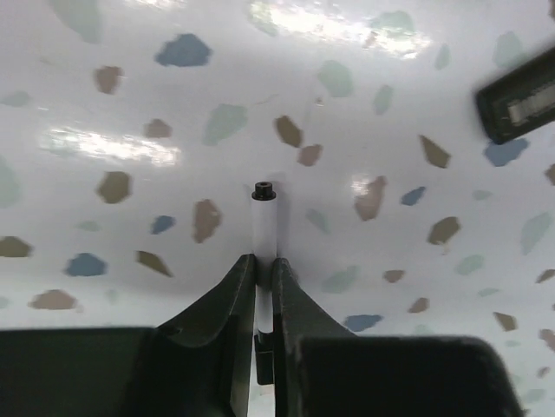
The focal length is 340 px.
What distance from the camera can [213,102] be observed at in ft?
0.42

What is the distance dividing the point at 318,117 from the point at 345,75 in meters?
0.02

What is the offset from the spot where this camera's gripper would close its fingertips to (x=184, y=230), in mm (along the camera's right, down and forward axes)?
(-35, -16, 0)

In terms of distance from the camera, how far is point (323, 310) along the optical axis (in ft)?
0.29

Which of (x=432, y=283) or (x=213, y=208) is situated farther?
(x=432, y=283)

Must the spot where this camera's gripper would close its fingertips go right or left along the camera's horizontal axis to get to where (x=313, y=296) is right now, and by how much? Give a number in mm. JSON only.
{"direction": "right", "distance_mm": 17}

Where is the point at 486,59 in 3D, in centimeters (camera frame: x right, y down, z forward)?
(7.8, -5.8, 12.8)

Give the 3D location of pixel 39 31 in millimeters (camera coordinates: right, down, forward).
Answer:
(-85, -63, 117)

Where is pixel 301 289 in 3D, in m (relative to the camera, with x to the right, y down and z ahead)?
(0.006, 0.024, 0.105)

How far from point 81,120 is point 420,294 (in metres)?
0.17

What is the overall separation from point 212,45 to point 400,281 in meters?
0.13

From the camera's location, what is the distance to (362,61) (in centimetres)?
12.6

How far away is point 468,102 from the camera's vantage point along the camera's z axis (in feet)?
0.44

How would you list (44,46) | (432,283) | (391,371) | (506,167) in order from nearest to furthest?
(391,371) → (44,46) → (506,167) → (432,283)

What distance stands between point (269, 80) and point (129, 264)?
0.331 ft

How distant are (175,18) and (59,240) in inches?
4.10

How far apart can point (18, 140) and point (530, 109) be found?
0.19 meters

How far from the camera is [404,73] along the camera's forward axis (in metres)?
0.13

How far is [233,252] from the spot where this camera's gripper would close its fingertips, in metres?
0.02

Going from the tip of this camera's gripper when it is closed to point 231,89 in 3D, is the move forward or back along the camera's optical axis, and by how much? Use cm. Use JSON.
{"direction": "back", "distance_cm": 2.1}

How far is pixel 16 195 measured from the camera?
13.8 cm

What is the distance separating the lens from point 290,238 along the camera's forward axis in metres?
0.15

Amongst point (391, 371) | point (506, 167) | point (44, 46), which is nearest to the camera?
point (391, 371)

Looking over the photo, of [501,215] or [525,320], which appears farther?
[525,320]

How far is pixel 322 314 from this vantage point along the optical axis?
0.09 m

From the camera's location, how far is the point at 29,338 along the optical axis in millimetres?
34

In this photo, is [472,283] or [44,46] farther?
[472,283]
